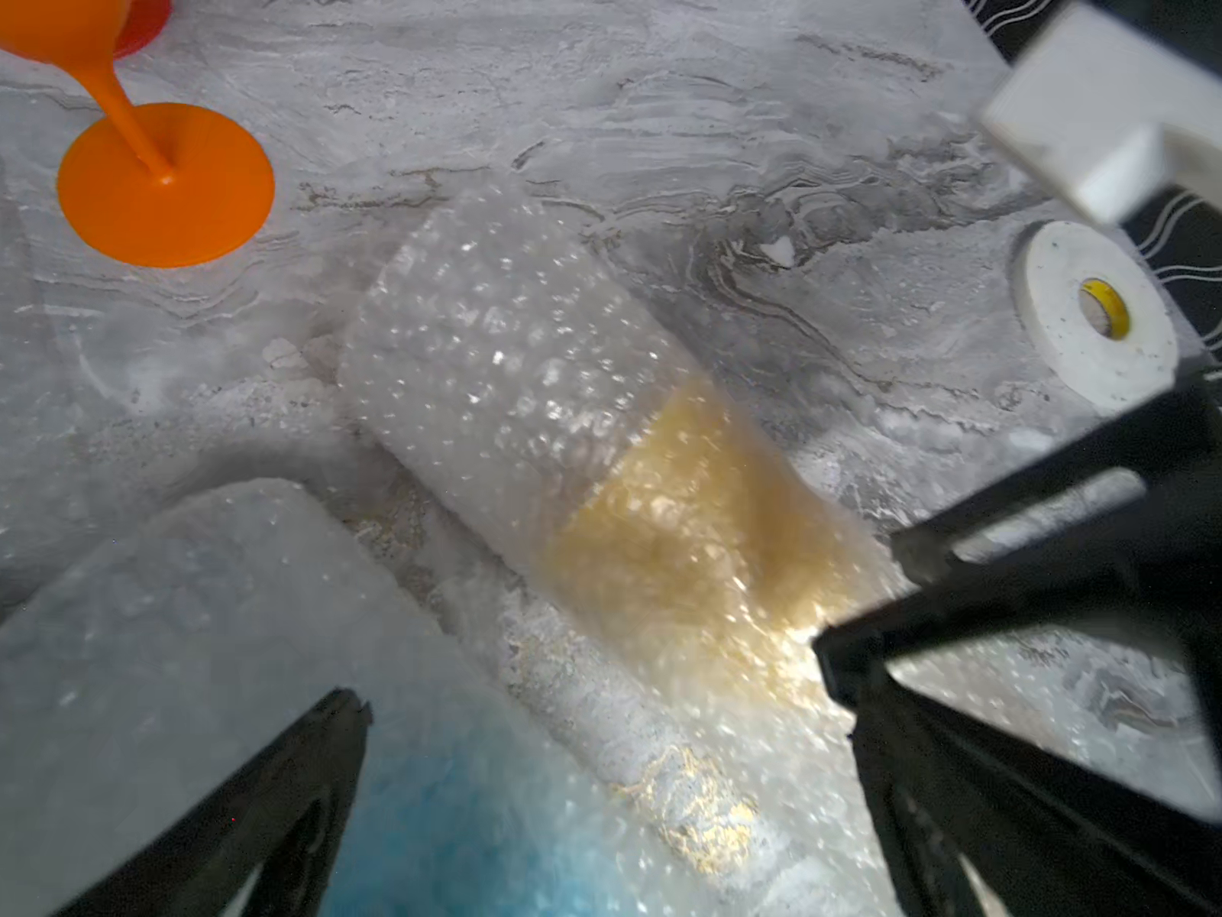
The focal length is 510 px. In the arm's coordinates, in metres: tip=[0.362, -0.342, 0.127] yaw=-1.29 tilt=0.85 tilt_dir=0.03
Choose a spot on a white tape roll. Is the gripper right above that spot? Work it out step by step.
White tape roll: pixel (1094, 312)
Spot straight below the gripper: (539, 683)
Error right in the image ≈ 0.370 m
Error up in the image ≈ 0.208 m
Image right, in the arm's axes = (cos(yaw), sin(yaw)) = (cos(-1.29), sin(-1.29)) = (0.277, -0.961)
Image up, in the arm's axes = (-sin(yaw), cos(yaw)) = (0.961, 0.277)
Move = error right · image right + error up · image up = 0.370 · (0.277, -0.961) + 0.208 · (0.961, 0.277) = (0.302, -0.298) m
New position = tip + move = (0.362, -0.342) + (0.302, -0.298) = (0.664, -0.640) m
Length of the move = √(0.302² + (-0.298)²) = 0.424 m
Lined up (within 0.02 m)? 0.424 ≥ 0.02, so no
